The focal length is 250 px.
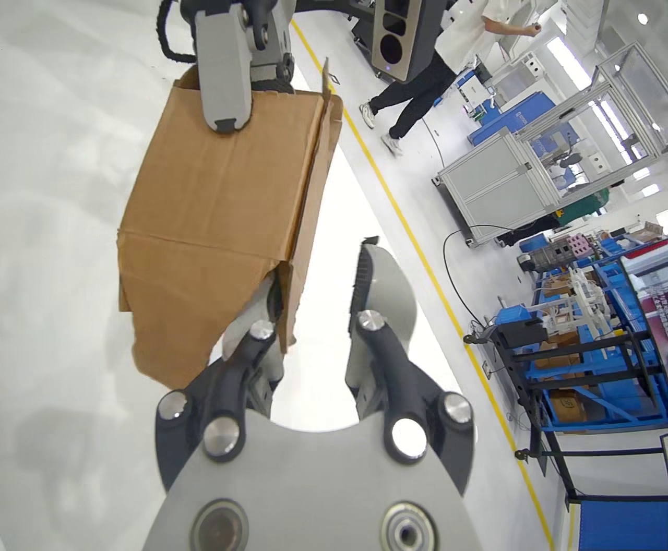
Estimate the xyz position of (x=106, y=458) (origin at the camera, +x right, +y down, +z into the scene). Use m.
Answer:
(-0.174, 0.153, 0.193)

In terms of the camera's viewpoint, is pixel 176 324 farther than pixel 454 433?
Yes

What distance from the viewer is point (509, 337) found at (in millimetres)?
1982

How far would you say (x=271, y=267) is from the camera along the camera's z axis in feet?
0.349

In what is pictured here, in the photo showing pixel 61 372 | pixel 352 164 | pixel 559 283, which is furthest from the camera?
pixel 559 283

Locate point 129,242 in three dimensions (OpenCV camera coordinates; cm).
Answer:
(-8.9, -1.3, 11.5)

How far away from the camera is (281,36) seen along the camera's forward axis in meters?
0.159

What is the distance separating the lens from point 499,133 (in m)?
2.497

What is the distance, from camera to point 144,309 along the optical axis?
0.375ft

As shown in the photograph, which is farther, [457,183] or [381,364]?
[457,183]

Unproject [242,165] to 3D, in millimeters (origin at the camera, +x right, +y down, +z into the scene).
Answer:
(-36, -48, 114)

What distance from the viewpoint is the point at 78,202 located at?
0.802ft

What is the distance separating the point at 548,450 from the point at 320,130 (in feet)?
11.820

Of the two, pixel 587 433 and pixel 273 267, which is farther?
pixel 587 433

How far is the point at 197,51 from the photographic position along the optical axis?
0.362ft

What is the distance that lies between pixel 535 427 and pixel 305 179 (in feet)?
9.279

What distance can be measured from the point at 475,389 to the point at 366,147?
2.189 metres

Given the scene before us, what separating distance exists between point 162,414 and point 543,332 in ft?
8.289

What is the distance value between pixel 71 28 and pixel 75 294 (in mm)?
373

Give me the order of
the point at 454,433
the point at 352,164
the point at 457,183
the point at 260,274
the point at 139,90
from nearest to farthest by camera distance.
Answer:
the point at 454,433 → the point at 260,274 → the point at 139,90 → the point at 352,164 → the point at 457,183

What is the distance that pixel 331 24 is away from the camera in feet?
10.375

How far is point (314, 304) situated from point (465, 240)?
3159 mm

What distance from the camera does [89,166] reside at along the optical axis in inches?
10.27
